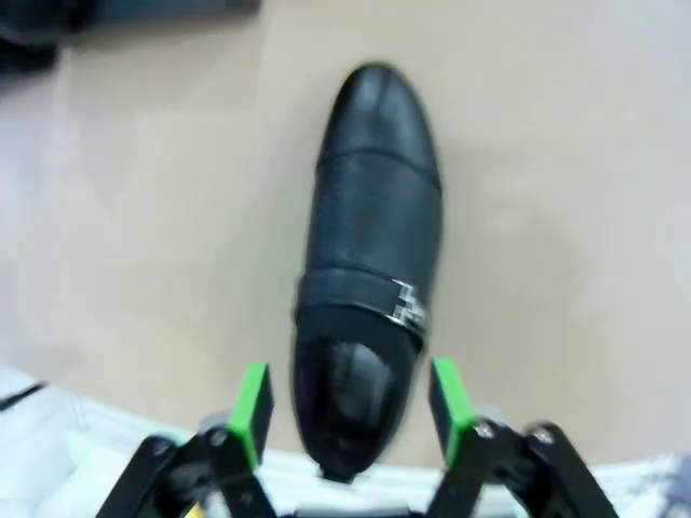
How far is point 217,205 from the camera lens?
0.972 ft

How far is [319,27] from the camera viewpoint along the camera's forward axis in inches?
10.05

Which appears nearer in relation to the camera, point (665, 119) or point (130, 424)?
point (665, 119)

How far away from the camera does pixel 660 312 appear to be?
0.251m

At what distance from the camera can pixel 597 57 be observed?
0.734ft

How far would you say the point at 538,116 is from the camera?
243mm

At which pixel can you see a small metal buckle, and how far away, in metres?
(408, 302), 0.212 metres

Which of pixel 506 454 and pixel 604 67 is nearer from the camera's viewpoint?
pixel 506 454

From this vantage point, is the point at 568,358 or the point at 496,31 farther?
the point at 568,358

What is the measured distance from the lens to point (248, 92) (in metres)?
0.274

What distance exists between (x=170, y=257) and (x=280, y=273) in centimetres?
10.1

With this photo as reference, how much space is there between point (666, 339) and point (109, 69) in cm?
56.0

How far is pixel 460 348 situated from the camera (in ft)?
0.941

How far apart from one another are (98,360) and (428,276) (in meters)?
0.349

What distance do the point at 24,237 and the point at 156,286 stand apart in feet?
0.693

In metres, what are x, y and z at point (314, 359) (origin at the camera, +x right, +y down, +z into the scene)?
(-0.016, 0.049, 0.206)

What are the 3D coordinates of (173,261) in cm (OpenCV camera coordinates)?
(-14.6, -0.5, 31.3)

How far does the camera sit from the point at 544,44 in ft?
0.755
